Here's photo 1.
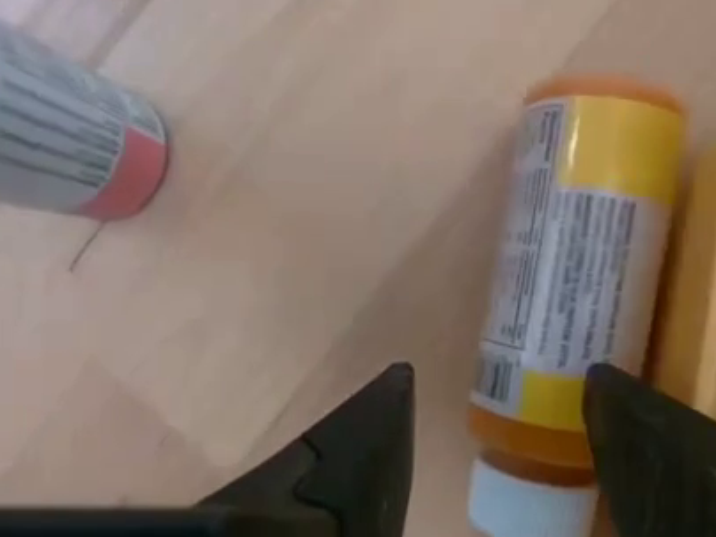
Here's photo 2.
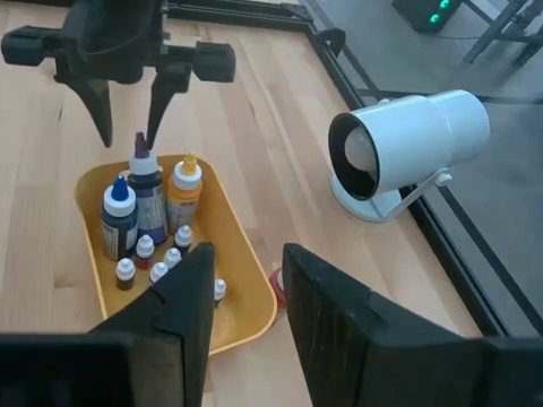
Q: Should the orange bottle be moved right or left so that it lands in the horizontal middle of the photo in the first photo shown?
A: left
